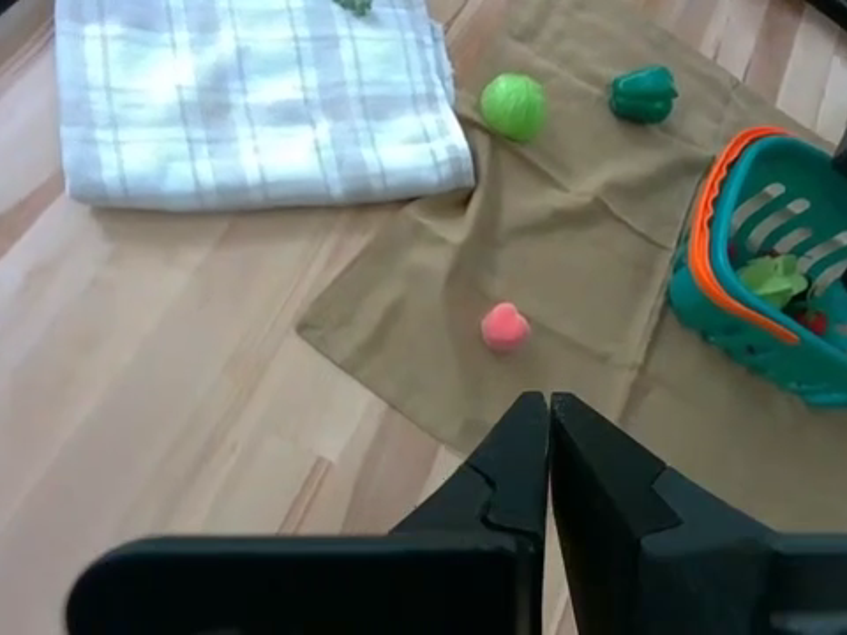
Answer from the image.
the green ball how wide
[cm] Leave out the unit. 5.0
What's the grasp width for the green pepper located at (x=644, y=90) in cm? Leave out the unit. 5.5
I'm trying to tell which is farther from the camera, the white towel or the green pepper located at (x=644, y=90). green pepper
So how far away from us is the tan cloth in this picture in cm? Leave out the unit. 44.8
